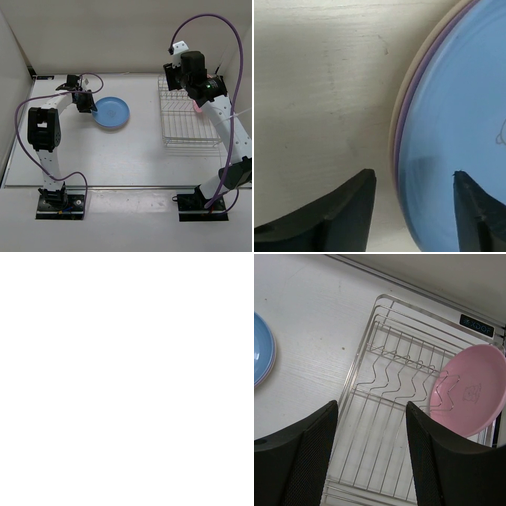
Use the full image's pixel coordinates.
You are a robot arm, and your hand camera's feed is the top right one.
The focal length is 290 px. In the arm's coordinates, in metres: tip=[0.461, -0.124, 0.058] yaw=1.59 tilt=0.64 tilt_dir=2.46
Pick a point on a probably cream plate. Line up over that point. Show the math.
Probably cream plate: at (395, 115)
Going straight down, the gripper lands at: (408, 172)
Error right in the picture ≈ -0.001 m
Error up in the picture ≈ 0.028 m
Picture right, in the arm's axes = (cos(yaw), sin(yaw)) = (cos(1.59), sin(1.59)) = (-0.019, 1.000)
Picture up, in the arm's axes = (-sin(yaw), cos(yaw)) = (-1.000, -0.019)
Move = error right × picture right + error up × picture up = -0.001 × (-0.019, 1.000) + 0.028 × (-1.000, -0.019) = (-0.028, -0.002) m
Goal = tip + move = (0.461, -0.124) + (-0.028, -0.002) = (0.433, -0.126) m
Length of the move = √((-0.028)² + (-0.002)²) = 0.028 m
Lined up already (within 0.02 m)? 0.028 ≥ 0.02, so no
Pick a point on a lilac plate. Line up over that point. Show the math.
Lilac plate: at (410, 94)
Going straight down, the gripper lands at: (408, 172)
Error right in the picture ≈ 0.002 m
Error up in the picture ≈ 0.041 m
Picture right, in the arm's axes = (cos(yaw), sin(yaw)) = (cos(1.59), sin(1.59)) = (-0.019, 1.000)
Picture up, in the arm's axes = (-sin(yaw), cos(yaw)) = (-1.000, -0.019)
Move = error right × picture right + error up × picture up = 0.002 × (-0.019, 1.000) + 0.041 × (-1.000, -0.019) = (-0.041, 0.001) m
Goal = tip + move = (0.461, -0.124) + (-0.041, 0.001) = (0.420, -0.123) m
Length of the move = √((-0.041)² + 0.001²) = 0.041 m
Lined up already (within 0.02 m)? 0.041 ≥ 0.02, so no
